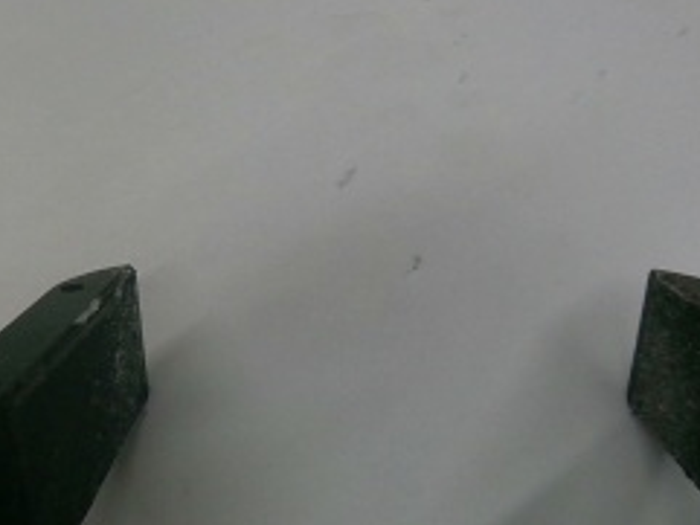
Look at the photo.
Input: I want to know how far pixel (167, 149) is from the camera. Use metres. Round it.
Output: 0.12 m
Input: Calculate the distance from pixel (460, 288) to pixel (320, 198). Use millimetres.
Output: 30 mm
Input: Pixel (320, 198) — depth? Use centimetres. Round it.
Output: 12 cm
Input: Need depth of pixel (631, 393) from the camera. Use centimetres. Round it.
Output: 10 cm
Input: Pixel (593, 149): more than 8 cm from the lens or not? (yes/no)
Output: Yes
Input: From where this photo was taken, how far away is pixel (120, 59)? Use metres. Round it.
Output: 0.13 m
